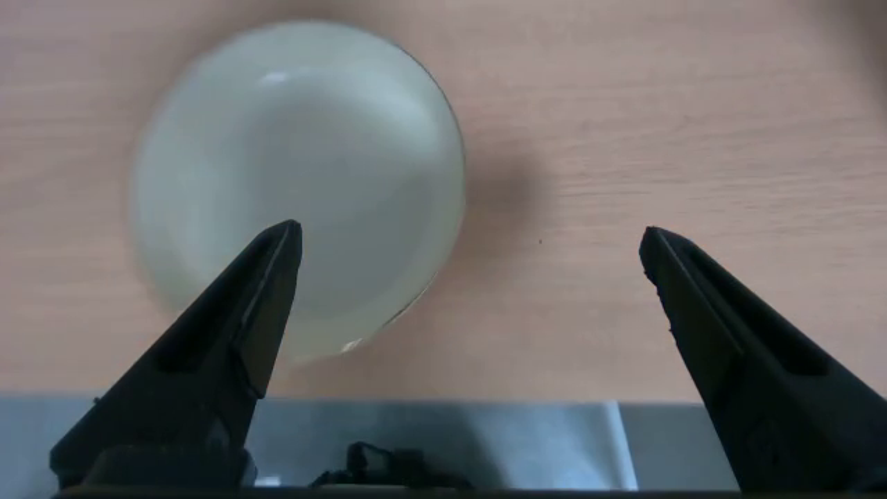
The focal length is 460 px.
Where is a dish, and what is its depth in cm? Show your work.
Location: (298, 187)
Edges: (150, 121), (450, 247)
Size in pixels = sqrt((450 - 150)**2 + (247 - 121)**2) = 325 px
Real size ~ 15.2 cm
Distance from the camera = focal length * real size / size in pixels = 460 * 15.2 / 325 = 21.5 cm
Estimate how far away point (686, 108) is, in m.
0.20
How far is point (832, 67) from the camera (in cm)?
19.5
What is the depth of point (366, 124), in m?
0.21
